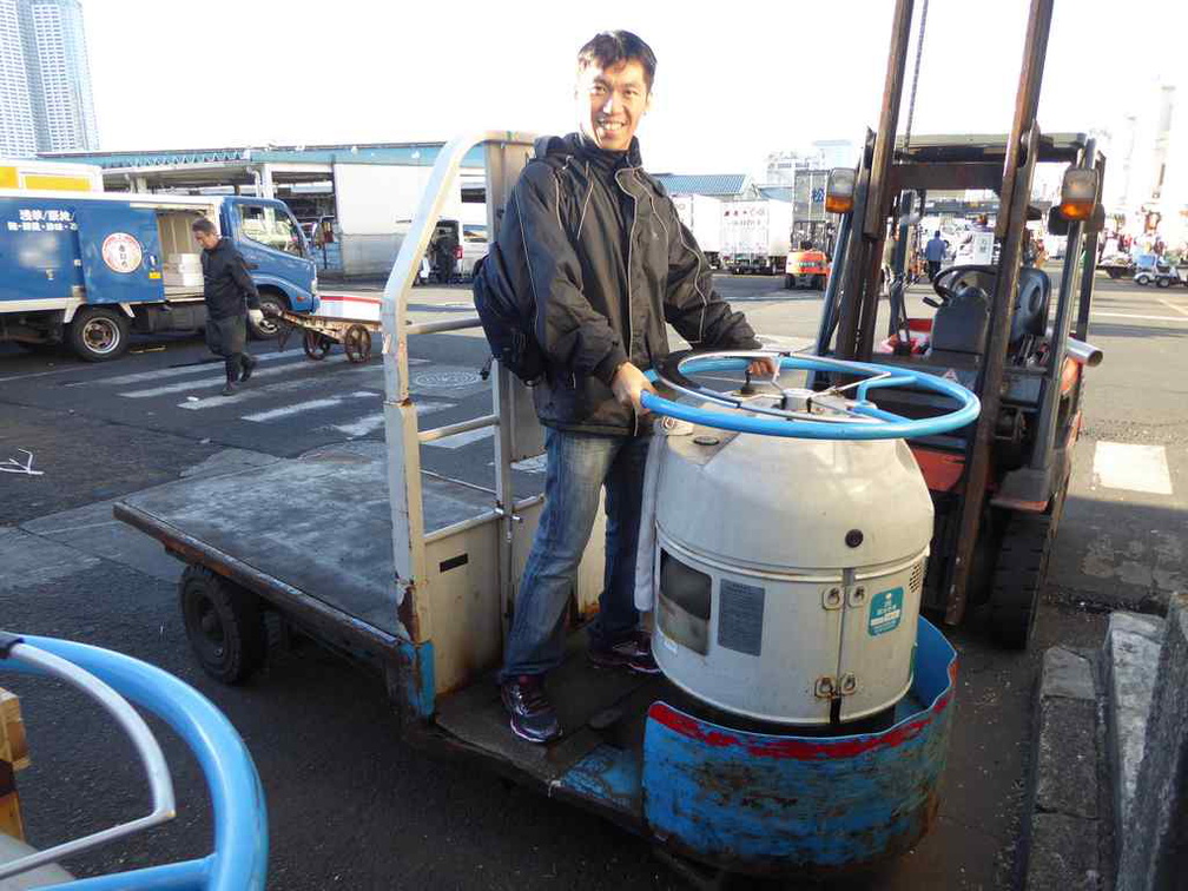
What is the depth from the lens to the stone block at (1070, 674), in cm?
373.8
